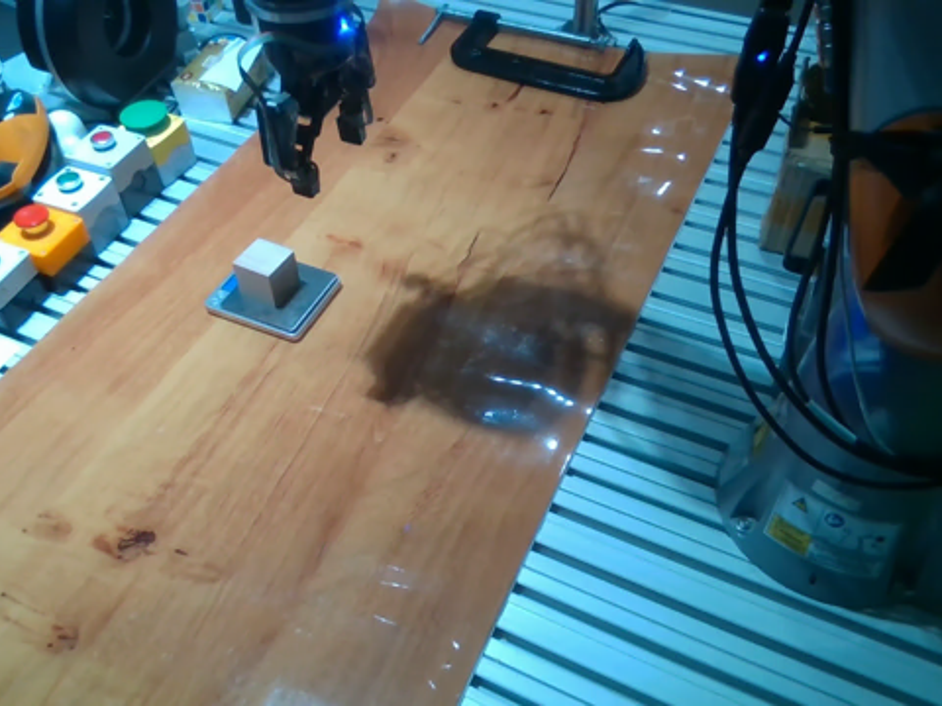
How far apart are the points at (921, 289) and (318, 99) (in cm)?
48.8
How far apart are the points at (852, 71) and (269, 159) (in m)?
0.459
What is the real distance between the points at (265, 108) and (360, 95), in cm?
12.2
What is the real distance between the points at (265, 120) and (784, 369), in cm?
46.6
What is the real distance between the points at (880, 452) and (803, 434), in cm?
5.7
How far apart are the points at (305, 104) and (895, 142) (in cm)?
45.8
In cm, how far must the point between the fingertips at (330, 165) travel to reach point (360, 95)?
7.0
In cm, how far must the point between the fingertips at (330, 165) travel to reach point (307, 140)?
7.5
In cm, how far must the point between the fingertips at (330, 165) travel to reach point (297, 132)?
7.5
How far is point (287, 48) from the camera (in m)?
0.716
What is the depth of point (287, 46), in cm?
71.5
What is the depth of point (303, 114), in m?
0.771
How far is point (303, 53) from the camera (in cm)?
71.8
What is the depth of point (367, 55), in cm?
81.6
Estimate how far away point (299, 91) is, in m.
0.742
